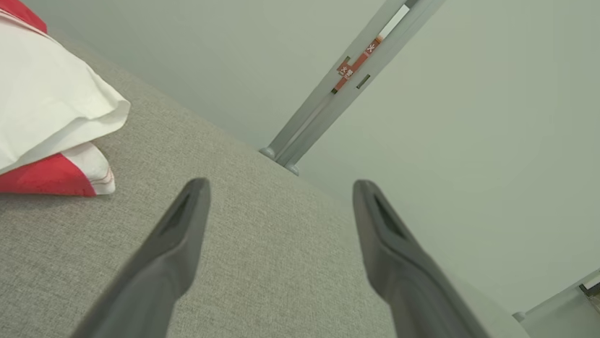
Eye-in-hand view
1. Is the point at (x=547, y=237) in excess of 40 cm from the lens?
Yes
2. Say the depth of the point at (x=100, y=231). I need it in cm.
The point at (x=100, y=231) sits about 22.9 cm away.
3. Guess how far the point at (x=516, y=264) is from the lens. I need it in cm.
Estimated at 105.8 cm.
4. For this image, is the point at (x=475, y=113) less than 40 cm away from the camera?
No
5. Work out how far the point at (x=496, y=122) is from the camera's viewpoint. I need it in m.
Approximately 0.802 m.
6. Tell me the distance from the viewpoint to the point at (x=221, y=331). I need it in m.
Depth: 0.237 m.
